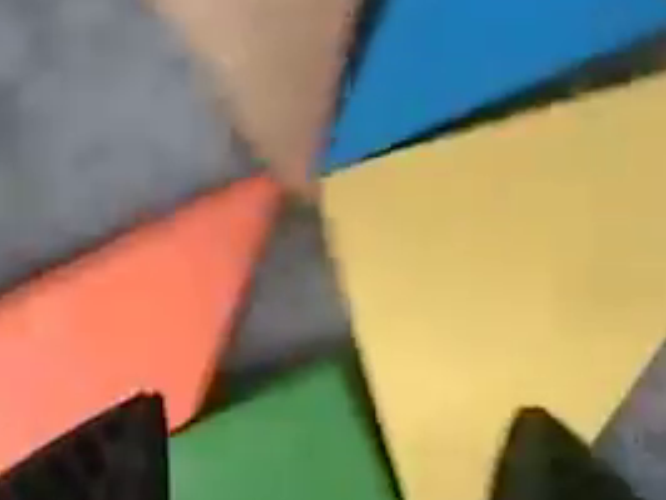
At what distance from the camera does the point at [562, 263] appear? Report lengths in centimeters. 14.4 centimeters
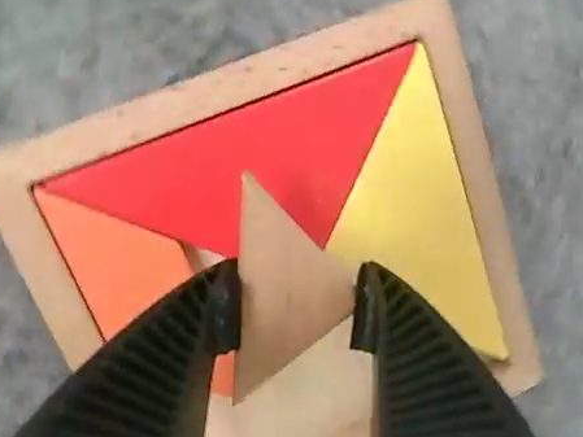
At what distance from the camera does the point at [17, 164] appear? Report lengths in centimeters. 13.8 centimeters
